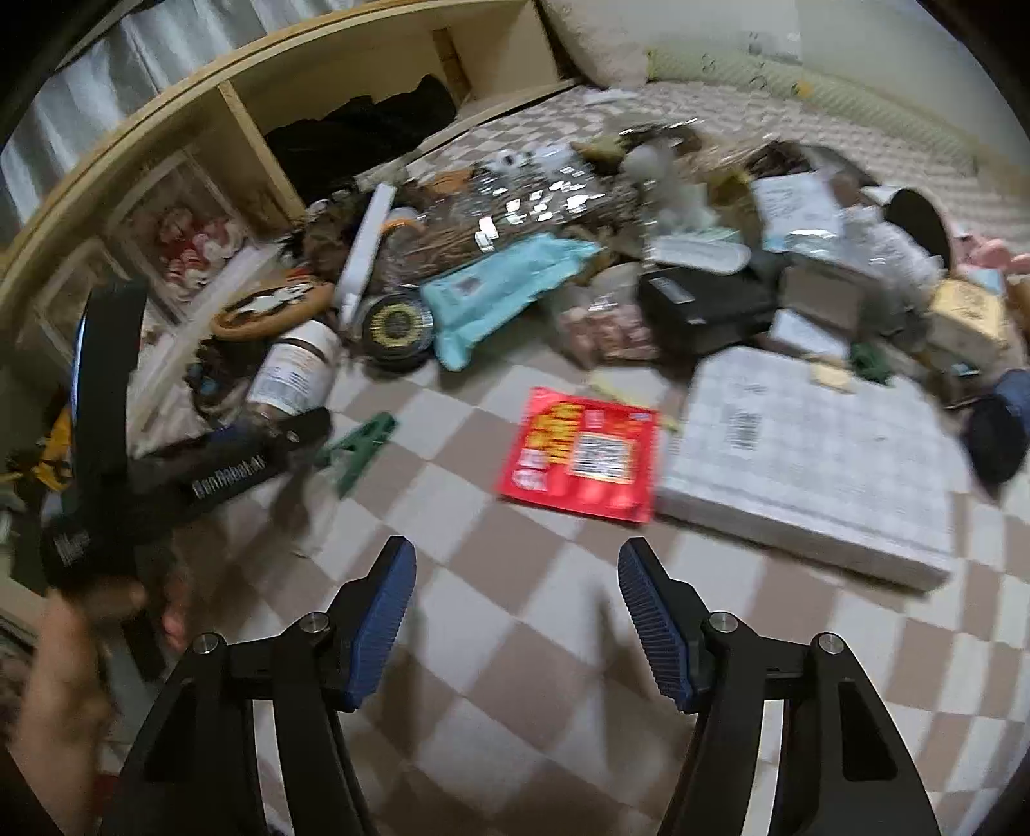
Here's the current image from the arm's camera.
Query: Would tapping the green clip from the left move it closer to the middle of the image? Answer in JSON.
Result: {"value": "yes"}
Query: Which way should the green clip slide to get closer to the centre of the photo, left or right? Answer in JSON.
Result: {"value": "right"}
